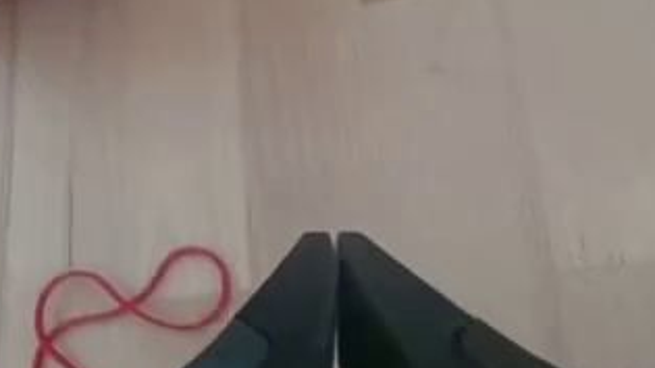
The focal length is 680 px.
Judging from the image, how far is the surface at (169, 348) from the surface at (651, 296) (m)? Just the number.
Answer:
0.145
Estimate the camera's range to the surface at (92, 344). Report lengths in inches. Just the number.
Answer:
8.8
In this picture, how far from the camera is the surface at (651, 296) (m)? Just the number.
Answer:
0.199
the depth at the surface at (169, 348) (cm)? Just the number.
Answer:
21.9
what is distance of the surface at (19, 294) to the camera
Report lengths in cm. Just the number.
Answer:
23.4
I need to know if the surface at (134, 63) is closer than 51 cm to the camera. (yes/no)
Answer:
Yes
